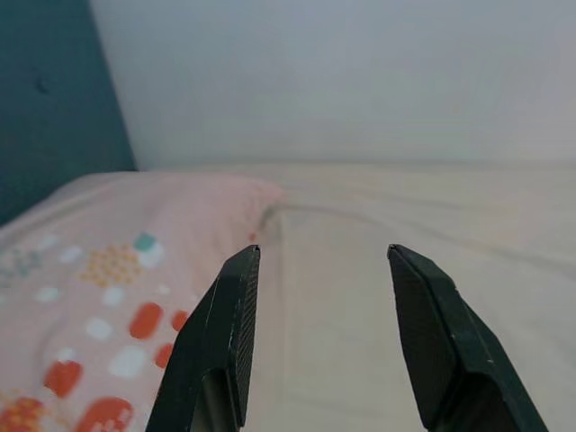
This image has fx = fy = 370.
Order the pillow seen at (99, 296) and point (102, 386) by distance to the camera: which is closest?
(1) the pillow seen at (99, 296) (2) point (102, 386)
2
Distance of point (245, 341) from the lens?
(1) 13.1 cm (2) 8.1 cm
2
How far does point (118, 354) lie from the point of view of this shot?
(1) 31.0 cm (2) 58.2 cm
1
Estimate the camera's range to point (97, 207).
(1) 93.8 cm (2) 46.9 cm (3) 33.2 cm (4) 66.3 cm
2
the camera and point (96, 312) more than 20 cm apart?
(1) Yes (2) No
1
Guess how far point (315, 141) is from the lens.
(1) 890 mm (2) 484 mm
1
